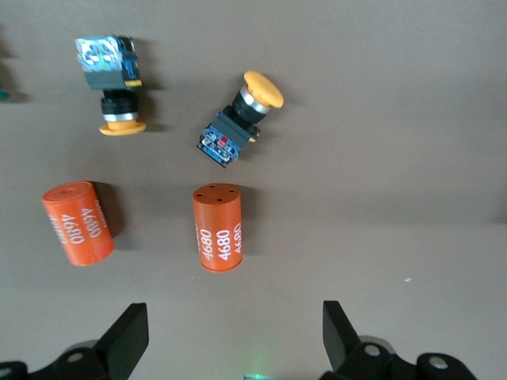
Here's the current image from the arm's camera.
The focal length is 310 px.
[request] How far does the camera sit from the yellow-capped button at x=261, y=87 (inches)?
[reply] It's about 9.2 inches away.
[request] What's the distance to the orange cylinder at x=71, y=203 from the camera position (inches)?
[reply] Estimated at 11.7 inches.
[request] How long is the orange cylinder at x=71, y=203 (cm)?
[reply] I make the orange cylinder at x=71, y=203 about 8.8 centimeters.
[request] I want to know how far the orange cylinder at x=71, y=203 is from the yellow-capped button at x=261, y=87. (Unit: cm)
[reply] Looks like 21.5 centimeters.
